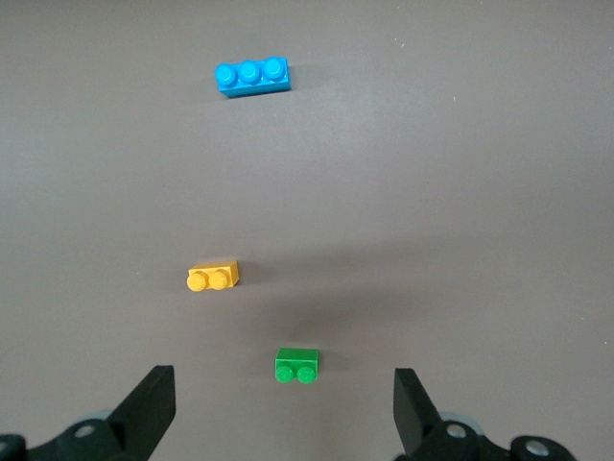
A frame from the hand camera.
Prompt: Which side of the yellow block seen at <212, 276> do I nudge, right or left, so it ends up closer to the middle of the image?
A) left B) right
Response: A) left

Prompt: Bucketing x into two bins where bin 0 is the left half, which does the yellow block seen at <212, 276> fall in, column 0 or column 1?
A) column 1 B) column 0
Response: B) column 0

